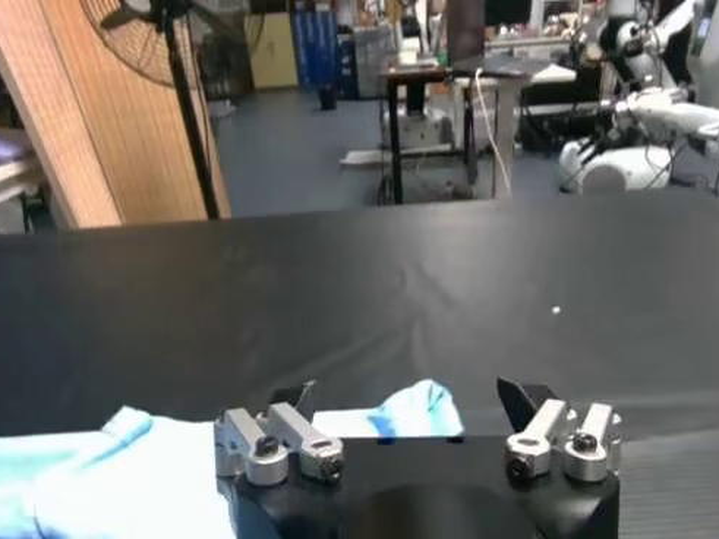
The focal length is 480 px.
Query: Depth to pixel column 183, row 204, please. I need it in m.
Result: 1.951 m.
Query: Distance from camera: which is greater, pixel column 147, row 201 or pixel column 114, row 356?
Result: It's pixel column 147, row 201.
Query: Need depth of pixel column 662, row 59 from the camera. I need it in m.
Result: Pixel column 662, row 59 sits about 2.191 m away.
Query: does pixel column 538, row 320 exceed 0.2 m in distance from the camera
Return a boolean.
Result: true
